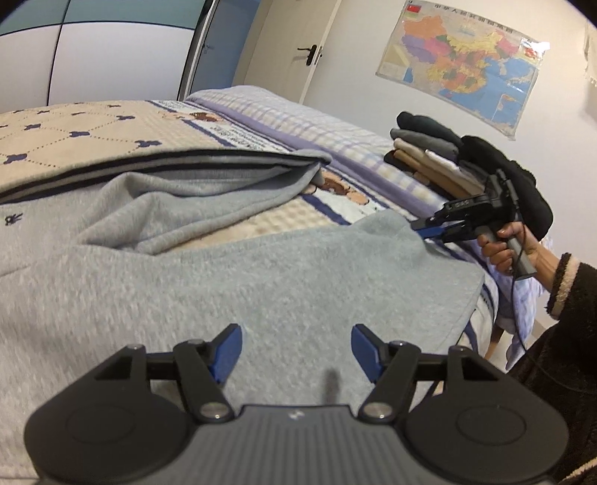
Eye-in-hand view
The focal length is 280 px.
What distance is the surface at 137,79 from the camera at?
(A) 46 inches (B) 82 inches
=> A
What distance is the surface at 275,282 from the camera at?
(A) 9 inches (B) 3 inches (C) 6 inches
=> A
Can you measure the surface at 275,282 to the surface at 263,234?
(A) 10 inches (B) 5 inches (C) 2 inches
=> B
